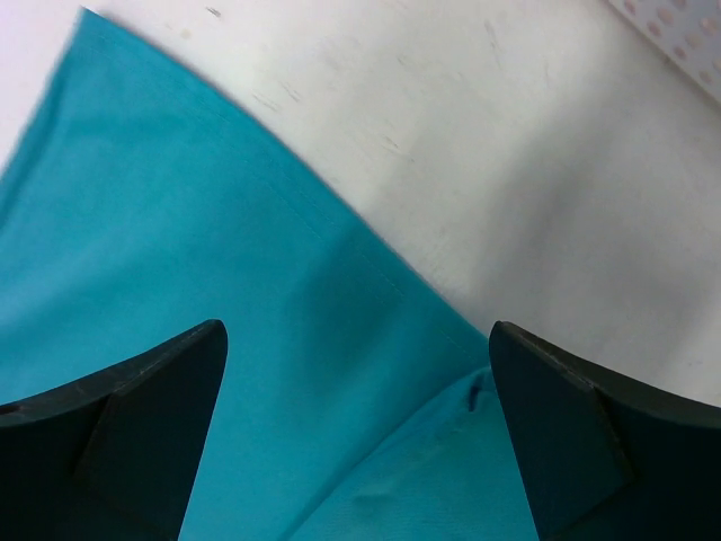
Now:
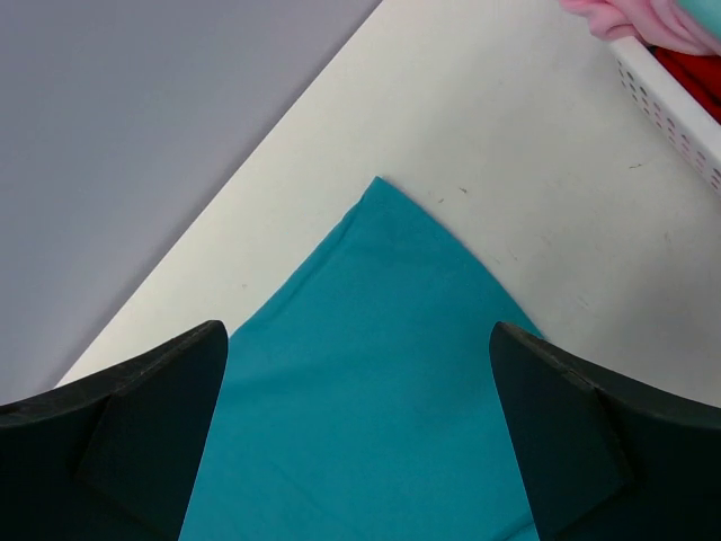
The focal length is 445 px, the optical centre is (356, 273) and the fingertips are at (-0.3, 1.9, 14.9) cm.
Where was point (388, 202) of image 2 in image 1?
[107, 47]
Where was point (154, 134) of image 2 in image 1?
out of view
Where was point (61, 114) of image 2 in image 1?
out of view
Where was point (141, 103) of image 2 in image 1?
out of view
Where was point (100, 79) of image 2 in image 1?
out of view
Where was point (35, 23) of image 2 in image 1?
out of view
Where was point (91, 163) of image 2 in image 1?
out of view
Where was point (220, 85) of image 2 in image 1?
out of view
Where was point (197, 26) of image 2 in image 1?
out of view
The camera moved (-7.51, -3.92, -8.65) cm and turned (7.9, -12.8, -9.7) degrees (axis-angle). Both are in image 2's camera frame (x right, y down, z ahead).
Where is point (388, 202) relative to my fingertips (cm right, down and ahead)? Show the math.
Match in image 1: (107, 47)
Lens distortion: small
With the camera's turn undone = (107, 47) rotated by (-7.9, 12.8, 9.7) degrees = (265, 109)
Disparity in x = 265 - 388 = -123 px
Pixels from centre = 265 - 356 = -91 px
Depth = (focal length * move right - pixels from centre * move ahead) / disparity = (445 * (-7.51) - (-91) * (-8.65)) / (-123) = (-3341.95 - 787.15) / (-123) = -4129.1 / (-123) = 33.6 cm
Right of the camera = (x - centre x) * depth / focal length = (388 - 356) * 33.6 / 445 = 2.4 cm
Down from the camera = (y - centre y) * depth / focal length = (202 - 273) * 33.6 / 445 = -5.4 cm
From the fingertips = (right, down, depth) - fingertips = (2.4, -5.4, 33.6) - (-0.3, 1.9, 14.9) = (2.7, -7.3, 18.7) cm
Is that point where the fingertips would close? no
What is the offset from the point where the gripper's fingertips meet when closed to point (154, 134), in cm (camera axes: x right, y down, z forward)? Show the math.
Match in image 1: out of view, so can't triangulate
Depth: about 32.4 cm
Right of the camera: about -14.8 cm
Down from the camera: about -10.3 cm
From the fingertips = (right, down, depth) - fingertips = (-14.8, -10.3, 32.4) - (-0.3, 1.9, 14.9) = (-14.5, -12.2, 17.5) cm
Is that point where the fingertips would close? no
